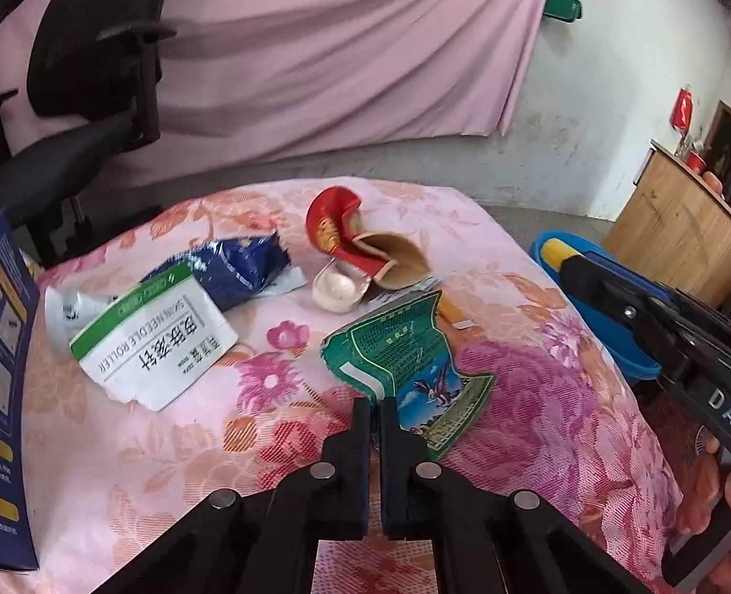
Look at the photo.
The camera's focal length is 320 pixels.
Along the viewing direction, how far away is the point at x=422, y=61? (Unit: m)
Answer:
0.804 m.
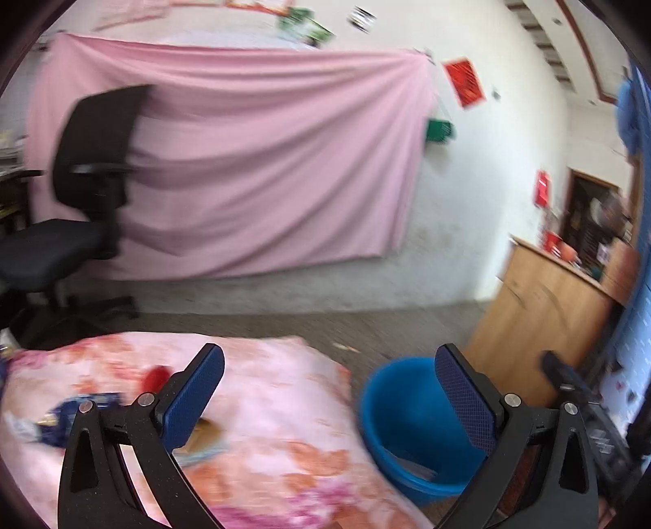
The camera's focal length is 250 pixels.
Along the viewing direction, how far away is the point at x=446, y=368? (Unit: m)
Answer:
0.093 m.
